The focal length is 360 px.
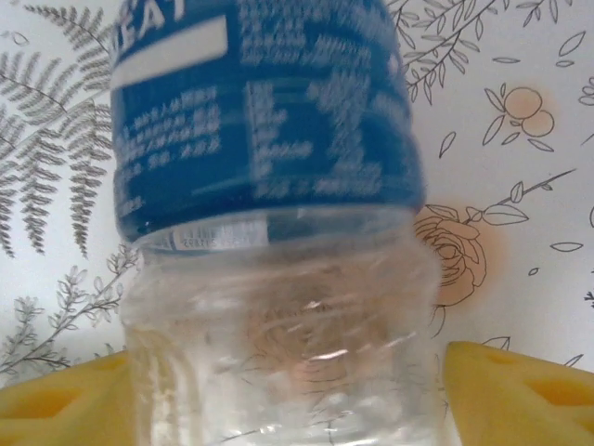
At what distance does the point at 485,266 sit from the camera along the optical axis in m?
0.103

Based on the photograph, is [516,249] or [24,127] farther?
[24,127]

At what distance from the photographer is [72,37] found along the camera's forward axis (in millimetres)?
136

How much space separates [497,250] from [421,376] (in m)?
0.042

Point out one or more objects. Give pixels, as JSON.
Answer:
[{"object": "blue-label bottle", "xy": [264, 186]}]

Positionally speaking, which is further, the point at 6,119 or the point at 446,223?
the point at 6,119

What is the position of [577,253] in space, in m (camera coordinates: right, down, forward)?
(0.077, 0.008, 0.099)

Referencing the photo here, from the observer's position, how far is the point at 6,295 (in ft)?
0.426

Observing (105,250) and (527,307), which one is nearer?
(527,307)

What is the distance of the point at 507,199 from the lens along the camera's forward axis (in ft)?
0.341

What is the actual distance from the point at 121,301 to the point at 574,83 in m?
0.156

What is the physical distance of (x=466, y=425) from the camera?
8.7 centimetres

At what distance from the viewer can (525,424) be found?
0.209 ft

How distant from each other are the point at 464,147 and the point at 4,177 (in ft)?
0.536

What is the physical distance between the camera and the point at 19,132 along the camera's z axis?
13.6 centimetres

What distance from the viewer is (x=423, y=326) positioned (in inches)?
4.06

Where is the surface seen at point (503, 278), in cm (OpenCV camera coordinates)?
(5.8, 1.6, 10.2)

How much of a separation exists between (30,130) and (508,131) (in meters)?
0.166
